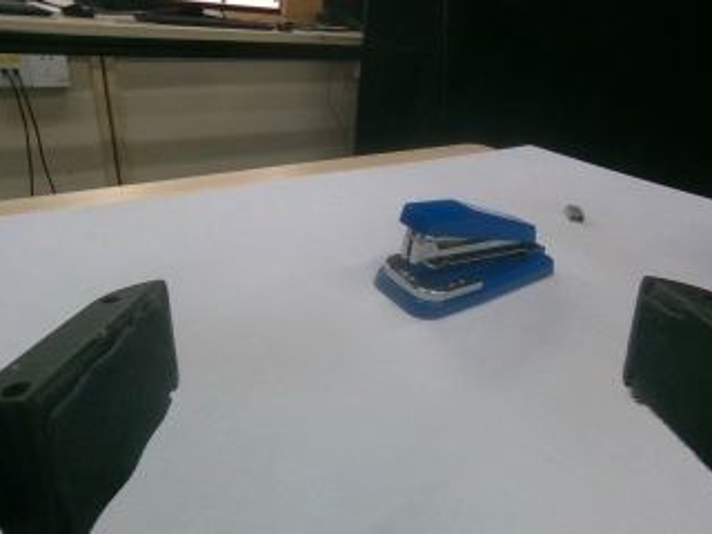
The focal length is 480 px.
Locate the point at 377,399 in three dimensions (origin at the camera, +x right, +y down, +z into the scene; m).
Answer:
(0.010, 0.062, 0.227)

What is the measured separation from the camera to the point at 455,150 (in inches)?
28.90

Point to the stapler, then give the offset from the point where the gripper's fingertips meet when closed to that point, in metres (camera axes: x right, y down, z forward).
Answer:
(463,256), offset (0.062, -0.014, 0.202)

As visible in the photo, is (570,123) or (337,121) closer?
(570,123)

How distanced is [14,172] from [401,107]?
1087mm

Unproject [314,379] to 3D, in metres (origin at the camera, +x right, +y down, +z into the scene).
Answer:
(-0.020, 0.055, 0.235)

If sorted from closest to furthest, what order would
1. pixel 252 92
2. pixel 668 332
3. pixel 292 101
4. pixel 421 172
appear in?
pixel 668 332
pixel 421 172
pixel 252 92
pixel 292 101

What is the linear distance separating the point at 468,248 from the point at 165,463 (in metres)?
0.22

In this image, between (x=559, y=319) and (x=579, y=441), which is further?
(x=559, y=319)

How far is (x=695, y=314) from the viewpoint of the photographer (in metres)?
0.07

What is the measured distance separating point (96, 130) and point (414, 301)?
136.2 centimetres

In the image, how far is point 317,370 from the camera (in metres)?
0.24

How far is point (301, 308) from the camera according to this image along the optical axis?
11.39 inches

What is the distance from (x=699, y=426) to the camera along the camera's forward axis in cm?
7.4

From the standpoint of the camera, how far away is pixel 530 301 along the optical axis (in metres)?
0.32

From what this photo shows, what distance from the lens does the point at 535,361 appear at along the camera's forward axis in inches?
10.46

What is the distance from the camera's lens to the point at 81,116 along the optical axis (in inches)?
51.31

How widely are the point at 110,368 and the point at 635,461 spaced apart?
0.22 metres
